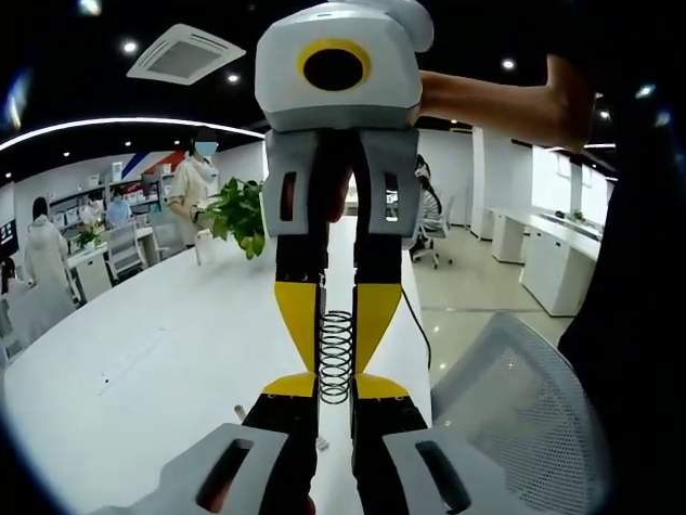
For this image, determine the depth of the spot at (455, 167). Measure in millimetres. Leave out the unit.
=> 4725
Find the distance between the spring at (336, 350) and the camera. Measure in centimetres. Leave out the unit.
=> 11
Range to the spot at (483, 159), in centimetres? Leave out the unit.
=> 370
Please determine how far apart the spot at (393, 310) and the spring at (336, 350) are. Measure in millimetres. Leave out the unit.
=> 35
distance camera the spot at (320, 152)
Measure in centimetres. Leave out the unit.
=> 11
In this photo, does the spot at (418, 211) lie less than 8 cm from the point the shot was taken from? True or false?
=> false
